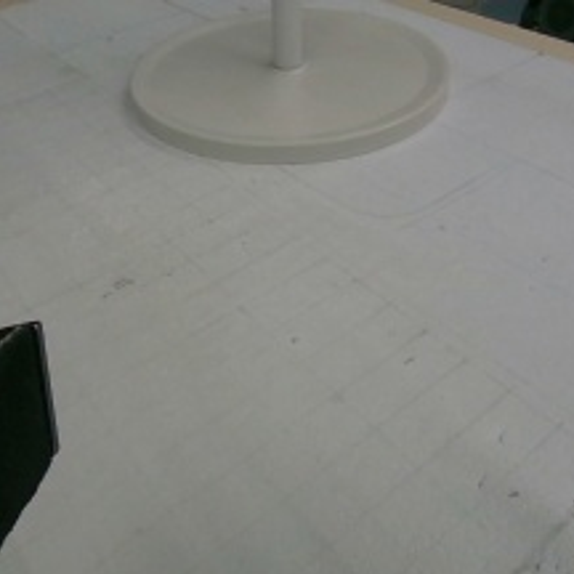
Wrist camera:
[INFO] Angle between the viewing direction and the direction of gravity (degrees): 47
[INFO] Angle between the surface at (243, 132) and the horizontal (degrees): 1
